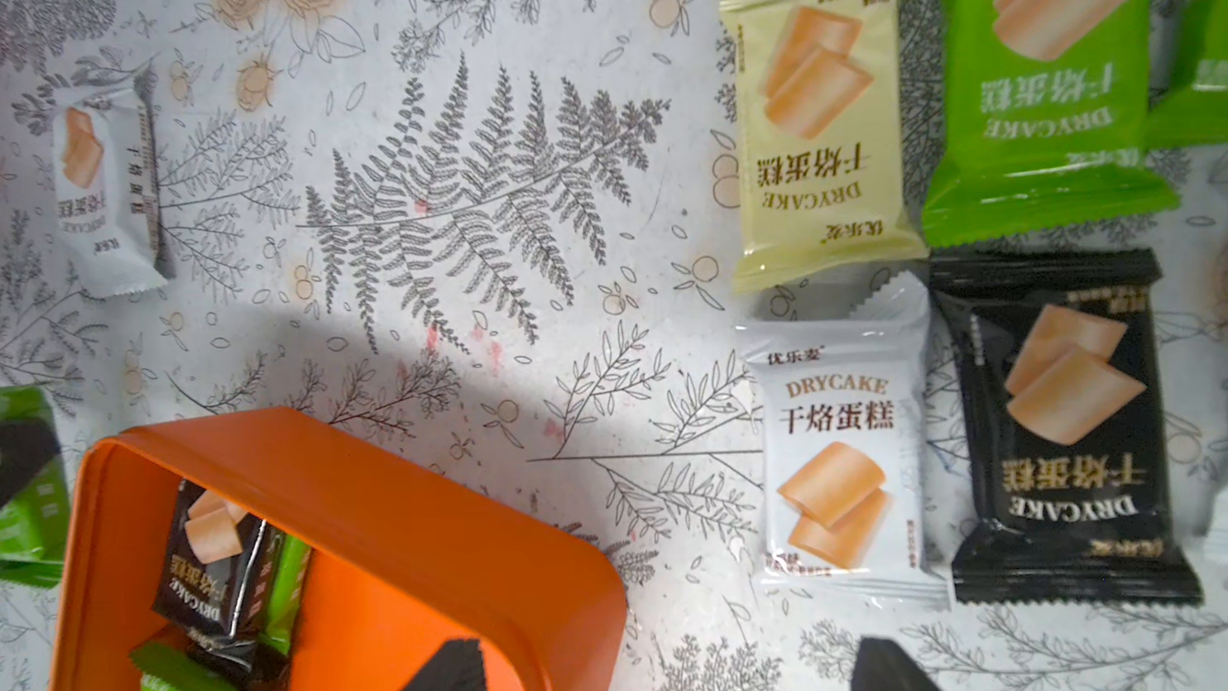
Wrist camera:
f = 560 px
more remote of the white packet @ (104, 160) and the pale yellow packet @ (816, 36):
white packet
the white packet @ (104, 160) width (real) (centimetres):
4.3
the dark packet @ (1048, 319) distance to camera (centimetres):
14.2
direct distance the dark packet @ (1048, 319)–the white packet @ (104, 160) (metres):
0.357
